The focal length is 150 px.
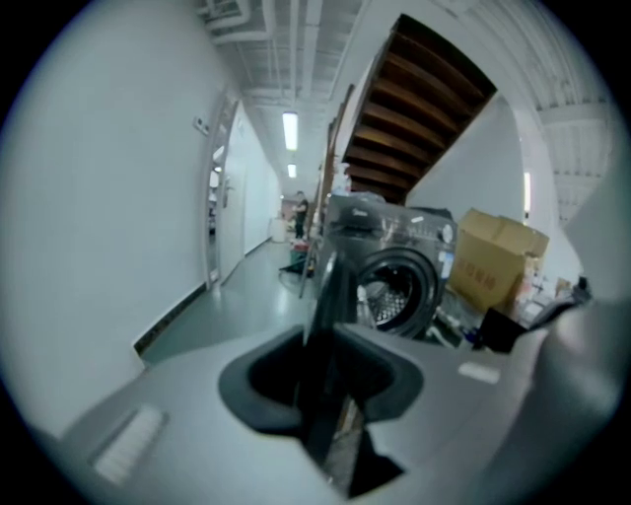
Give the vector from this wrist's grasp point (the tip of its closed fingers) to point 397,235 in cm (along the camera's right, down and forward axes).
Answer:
(27.6, -11.5, 36.9)

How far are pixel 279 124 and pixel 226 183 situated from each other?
1.899 metres

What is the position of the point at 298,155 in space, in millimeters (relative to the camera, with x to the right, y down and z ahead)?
(-463, -2463, 3334)

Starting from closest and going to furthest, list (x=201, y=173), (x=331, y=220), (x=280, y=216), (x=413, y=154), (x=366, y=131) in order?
(x=331, y=220) < (x=201, y=173) < (x=366, y=131) < (x=413, y=154) < (x=280, y=216)

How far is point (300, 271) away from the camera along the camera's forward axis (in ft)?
6.624

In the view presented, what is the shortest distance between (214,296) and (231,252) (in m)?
0.633

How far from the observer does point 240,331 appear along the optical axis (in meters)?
0.901

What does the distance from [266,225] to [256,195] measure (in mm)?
1108

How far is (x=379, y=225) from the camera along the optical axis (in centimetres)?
47.4

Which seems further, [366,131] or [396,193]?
[396,193]

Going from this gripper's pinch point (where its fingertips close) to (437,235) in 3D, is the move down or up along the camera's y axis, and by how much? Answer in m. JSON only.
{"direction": "up", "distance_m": 0.123}

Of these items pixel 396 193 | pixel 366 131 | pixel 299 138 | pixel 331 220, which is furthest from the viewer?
pixel 299 138

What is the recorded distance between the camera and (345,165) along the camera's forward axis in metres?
0.588

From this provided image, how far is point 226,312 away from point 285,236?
3117 millimetres

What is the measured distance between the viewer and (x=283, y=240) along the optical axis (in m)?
4.030

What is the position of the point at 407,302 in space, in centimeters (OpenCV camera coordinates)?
(44.1, 24.0, 63.3)

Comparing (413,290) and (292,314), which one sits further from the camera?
(292,314)

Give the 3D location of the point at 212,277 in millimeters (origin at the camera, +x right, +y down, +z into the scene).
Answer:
(-1148, 275, 1429)

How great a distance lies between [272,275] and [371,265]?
5.259 ft

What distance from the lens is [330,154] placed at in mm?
1917

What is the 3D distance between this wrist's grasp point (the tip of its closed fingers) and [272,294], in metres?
1.464

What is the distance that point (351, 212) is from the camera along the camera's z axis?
0.470 metres

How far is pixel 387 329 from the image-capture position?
0.617m

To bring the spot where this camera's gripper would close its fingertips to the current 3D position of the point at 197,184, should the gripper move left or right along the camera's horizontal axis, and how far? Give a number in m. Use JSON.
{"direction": "left", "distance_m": 1.017}

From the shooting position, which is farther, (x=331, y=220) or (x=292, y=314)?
(x=292, y=314)

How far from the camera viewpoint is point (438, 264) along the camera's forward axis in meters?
0.513

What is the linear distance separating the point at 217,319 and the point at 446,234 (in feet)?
4.867
